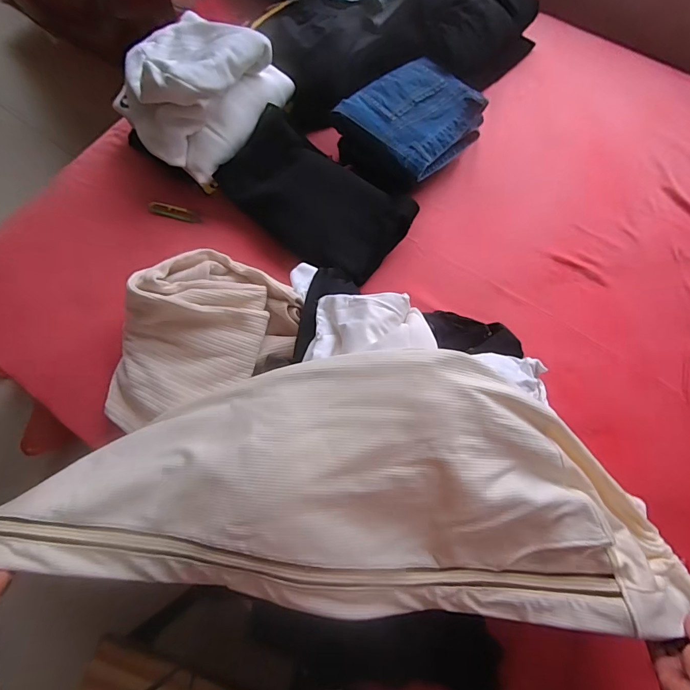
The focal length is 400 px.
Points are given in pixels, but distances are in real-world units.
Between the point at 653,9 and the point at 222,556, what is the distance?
5.102 ft

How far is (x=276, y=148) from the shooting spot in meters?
0.774

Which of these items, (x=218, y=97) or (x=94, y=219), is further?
(x=94, y=219)

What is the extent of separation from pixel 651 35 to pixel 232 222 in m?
1.239

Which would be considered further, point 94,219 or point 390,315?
point 94,219

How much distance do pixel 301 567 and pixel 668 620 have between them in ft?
1.443

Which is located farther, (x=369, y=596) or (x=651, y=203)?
(x=651, y=203)

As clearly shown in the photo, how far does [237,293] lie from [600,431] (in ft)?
2.147

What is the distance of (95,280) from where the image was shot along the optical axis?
77.2 centimetres

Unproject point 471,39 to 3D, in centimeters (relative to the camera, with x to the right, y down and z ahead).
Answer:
(25.1, -60.2, 78.5)

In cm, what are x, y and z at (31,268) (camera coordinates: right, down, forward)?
(-59.5, -14.6, 76.6)

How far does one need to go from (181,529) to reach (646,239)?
3.008 feet

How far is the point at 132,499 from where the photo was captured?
19.89 inches

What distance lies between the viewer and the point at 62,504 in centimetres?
51.2

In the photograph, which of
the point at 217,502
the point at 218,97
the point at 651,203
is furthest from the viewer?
the point at 651,203

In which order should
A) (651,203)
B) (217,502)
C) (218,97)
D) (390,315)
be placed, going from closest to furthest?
(217,502)
(390,315)
(218,97)
(651,203)

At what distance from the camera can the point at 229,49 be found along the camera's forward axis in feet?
2.246

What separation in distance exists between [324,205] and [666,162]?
689 mm

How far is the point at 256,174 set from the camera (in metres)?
0.790

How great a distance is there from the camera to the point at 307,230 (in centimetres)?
78.8

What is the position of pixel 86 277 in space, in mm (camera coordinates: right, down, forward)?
(-492, -129, 769)

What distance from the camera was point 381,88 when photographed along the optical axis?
77.1 centimetres

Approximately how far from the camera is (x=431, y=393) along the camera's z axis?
1.510 ft
